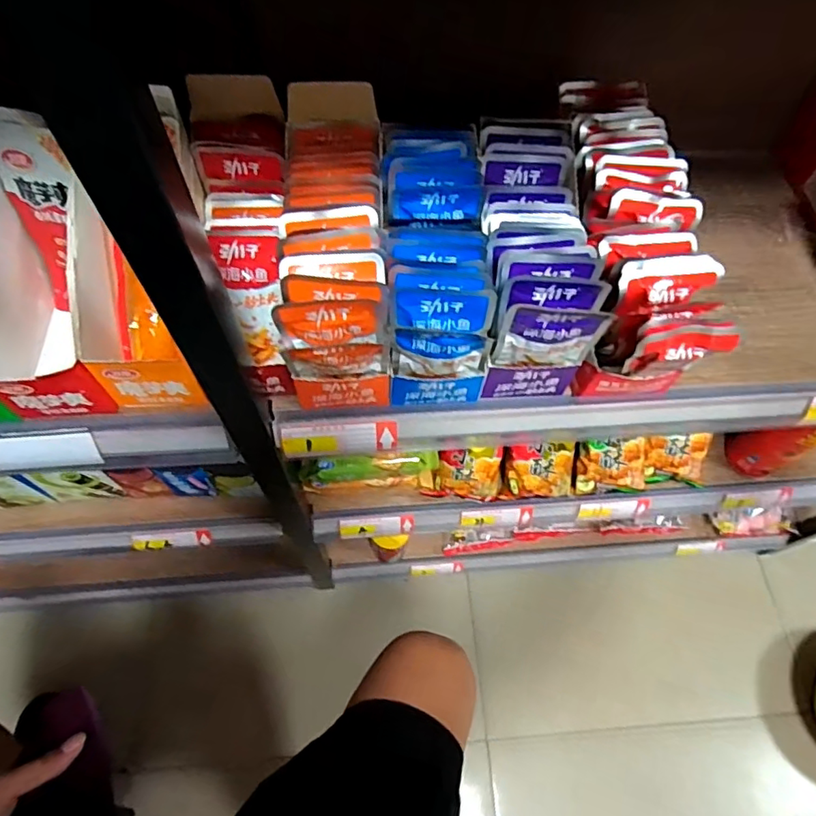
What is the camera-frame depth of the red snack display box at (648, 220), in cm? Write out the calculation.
Edges: (634, 82), (650, 395)
Actual size parallel to the image plane ≈ 25.3 cm
Size in the image = sqrt((650 - 634)^2 + (395 - 82)^2) = 313 px
Focal length ≈ 540 px
Depth = focal length * actual size / size in the image = 540 * 25.3 / 313 = 43.6 cm
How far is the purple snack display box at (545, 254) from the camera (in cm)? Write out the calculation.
Edges: (542, 144), (542, 395)
Actual size parallel to the image plane ≈ 19.9 cm
Size in the image = 395 - 144 = 251 px
Depth = focal length * actual size / size in the image = 540 * 19.9 / 251 = 42.8 cm
